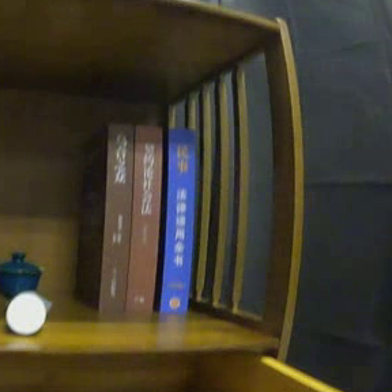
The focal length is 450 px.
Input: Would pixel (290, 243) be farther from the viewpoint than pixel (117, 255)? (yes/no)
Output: No
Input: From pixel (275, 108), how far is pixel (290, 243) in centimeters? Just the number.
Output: 16.9
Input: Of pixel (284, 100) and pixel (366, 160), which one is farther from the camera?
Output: pixel (366, 160)
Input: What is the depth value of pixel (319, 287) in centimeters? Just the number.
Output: 100.9
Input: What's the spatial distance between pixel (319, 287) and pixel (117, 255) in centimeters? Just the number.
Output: 62.7
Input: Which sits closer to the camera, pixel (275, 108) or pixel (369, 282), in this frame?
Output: pixel (275, 108)
